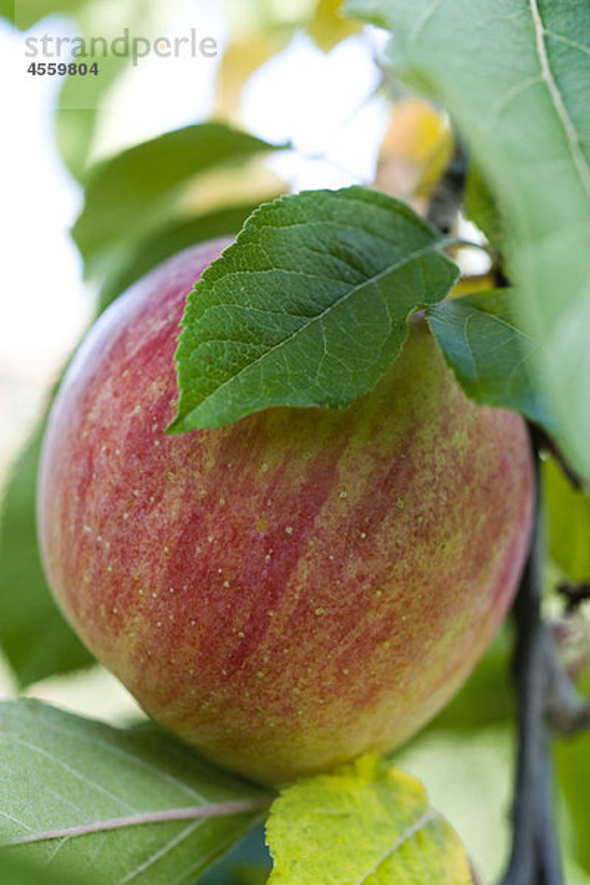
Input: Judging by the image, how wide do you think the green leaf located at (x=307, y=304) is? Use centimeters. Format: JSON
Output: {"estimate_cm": 3.1}
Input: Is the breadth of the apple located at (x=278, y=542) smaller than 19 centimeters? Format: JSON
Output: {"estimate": true}
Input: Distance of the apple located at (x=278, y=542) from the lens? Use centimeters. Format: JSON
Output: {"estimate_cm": 21.6}
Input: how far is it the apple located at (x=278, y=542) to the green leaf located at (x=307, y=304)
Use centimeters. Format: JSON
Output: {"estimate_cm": 3.7}
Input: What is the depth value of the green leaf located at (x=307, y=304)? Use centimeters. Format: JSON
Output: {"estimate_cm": 21.3}
